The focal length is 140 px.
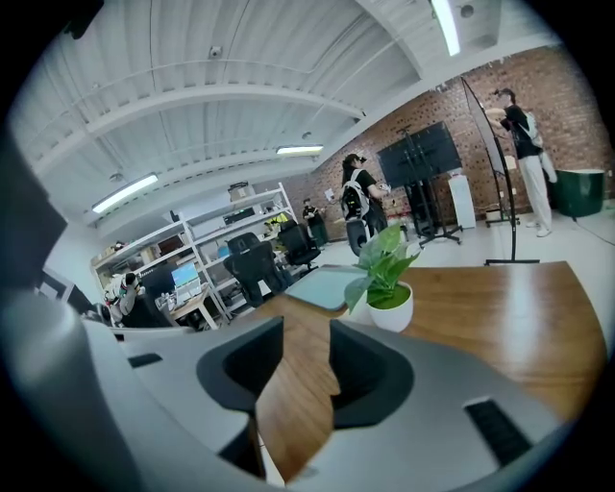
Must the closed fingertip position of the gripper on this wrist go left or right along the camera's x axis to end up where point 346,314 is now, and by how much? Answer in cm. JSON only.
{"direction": "right", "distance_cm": 11.8}

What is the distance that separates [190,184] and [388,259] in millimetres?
3595

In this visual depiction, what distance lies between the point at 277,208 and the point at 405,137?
2.670 m

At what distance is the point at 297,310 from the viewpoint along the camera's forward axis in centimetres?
50.0

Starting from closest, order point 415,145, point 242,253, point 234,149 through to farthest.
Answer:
point 242,253 → point 415,145 → point 234,149

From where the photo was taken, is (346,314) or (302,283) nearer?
(346,314)

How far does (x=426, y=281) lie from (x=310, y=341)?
37.3 cm

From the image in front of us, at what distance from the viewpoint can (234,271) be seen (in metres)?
1.346

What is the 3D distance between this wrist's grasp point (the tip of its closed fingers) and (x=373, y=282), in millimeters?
223

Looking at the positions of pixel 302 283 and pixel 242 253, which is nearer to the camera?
pixel 302 283

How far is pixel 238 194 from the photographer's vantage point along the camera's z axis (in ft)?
8.100

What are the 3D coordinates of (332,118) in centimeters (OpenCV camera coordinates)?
(54.0, -276.2, 260.7)

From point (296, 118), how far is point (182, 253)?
3140 mm

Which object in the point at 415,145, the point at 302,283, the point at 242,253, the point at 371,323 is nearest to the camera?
the point at 371,323

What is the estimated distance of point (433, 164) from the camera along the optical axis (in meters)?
1.517

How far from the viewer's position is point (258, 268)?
1433mm

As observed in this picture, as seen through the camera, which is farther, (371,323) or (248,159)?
(248,159)

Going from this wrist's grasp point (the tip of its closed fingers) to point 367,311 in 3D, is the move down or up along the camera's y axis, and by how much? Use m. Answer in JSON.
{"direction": "down", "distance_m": 0.135}

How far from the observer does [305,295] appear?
0.568 m

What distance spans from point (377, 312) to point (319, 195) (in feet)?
15.495

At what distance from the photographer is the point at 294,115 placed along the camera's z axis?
2.160 m

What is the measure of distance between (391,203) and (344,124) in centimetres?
234.3

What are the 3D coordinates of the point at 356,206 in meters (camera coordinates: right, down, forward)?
(0.580, -0.438, 1.628)

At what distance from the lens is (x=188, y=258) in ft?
6.369

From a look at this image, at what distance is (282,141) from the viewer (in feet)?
9.514

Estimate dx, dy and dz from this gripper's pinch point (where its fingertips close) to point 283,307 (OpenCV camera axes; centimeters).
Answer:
(-8.9, 20.9, 44.8)

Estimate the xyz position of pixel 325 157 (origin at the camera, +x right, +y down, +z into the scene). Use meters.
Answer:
(0.513, -2.504, 3.832)
